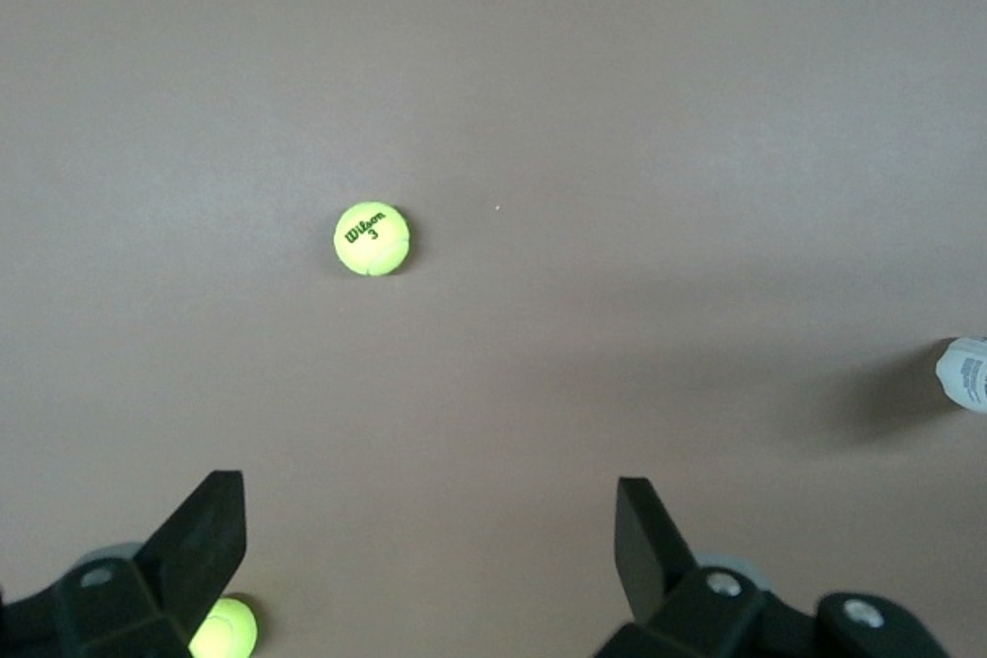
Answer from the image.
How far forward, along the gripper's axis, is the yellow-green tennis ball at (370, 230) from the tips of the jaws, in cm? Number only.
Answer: 40.3
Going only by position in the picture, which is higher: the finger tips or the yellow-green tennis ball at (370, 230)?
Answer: the yellow-green tennis ball at (370, 230)
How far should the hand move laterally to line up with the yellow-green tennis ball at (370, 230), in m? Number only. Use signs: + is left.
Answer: 0.079
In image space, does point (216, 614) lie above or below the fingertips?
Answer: below
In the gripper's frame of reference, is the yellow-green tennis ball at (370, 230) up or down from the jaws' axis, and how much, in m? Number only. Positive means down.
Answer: -0.066
